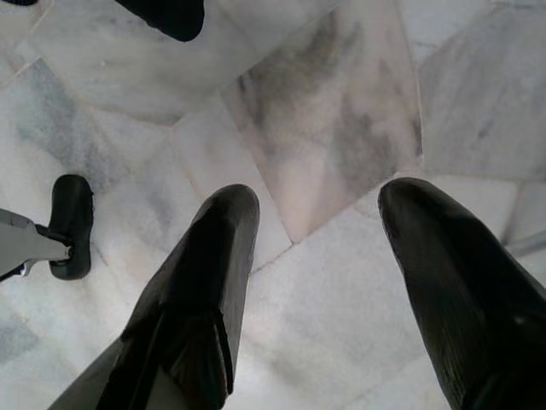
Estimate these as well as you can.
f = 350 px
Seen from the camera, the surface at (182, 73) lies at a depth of 618 millimetres.
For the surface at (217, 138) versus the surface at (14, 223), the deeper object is the surface at (217, 138).
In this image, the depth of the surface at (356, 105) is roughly 632 millimetres.
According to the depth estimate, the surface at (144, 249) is 640 millimetres from the camera.
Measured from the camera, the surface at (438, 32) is 626 millimetres away.
